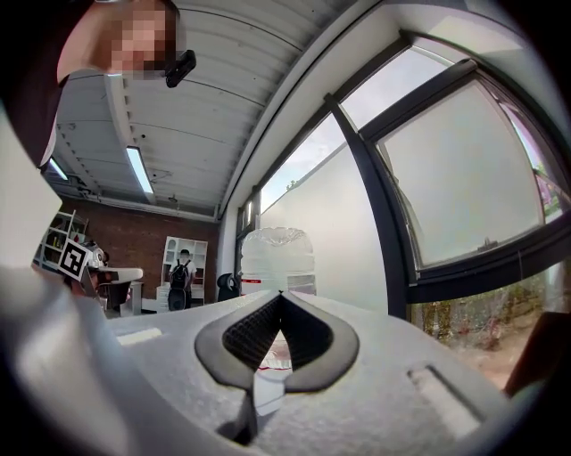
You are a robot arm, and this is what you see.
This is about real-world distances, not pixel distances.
Q: Distance, point column 179, row 248 to point column 354, row 274?
A: It's about 3.53 m.
Q: Who is nearer to the camera, point column 186, row 114 or point column 191, row 195?
A: Point column 186, row 114, it seems.
Q: Does this frame include the bottle?
A: yes
